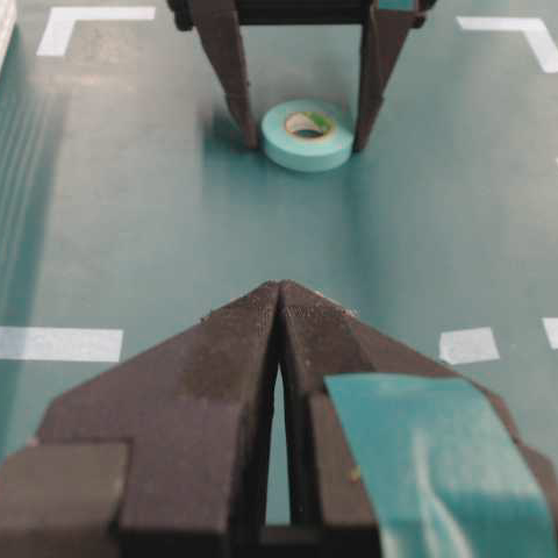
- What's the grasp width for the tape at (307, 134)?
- Roughly 5.0 cm.
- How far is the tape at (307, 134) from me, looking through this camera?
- Its depth is about 42.8 cm.
